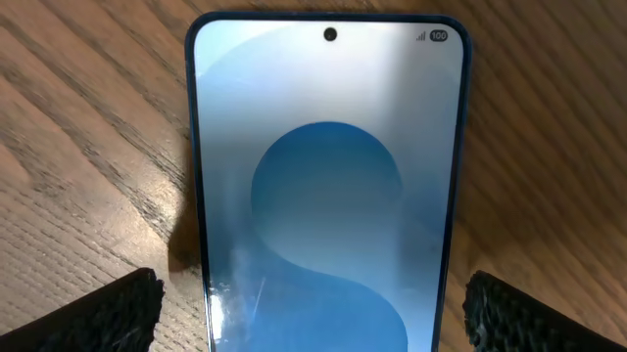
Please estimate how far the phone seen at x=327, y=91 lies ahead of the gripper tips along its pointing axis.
About 0.016 meters
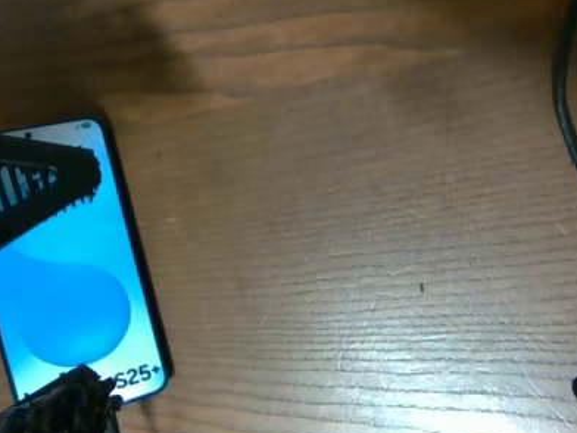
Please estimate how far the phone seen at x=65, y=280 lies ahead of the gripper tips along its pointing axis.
About 0.149 meters
